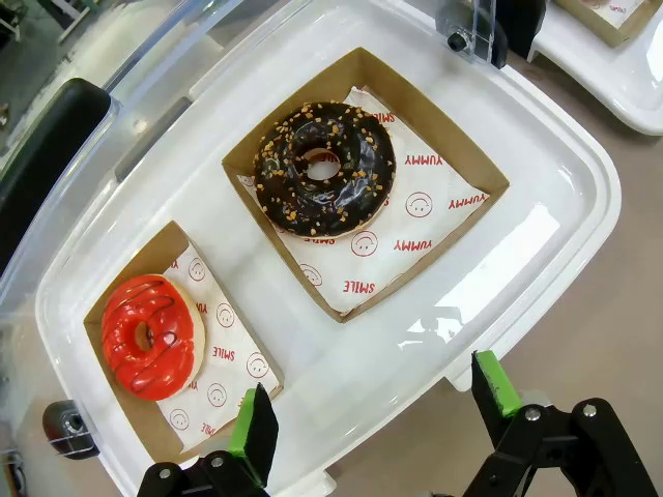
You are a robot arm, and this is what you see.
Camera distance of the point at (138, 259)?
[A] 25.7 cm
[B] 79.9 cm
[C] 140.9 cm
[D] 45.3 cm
A
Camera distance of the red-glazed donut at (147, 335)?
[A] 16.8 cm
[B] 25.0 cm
B
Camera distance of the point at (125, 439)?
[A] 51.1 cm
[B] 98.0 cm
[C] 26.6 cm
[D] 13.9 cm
C
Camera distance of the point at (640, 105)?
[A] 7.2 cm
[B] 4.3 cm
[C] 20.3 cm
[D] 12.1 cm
C
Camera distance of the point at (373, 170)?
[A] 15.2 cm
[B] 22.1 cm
B
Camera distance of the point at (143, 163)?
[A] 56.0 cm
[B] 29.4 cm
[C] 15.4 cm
B
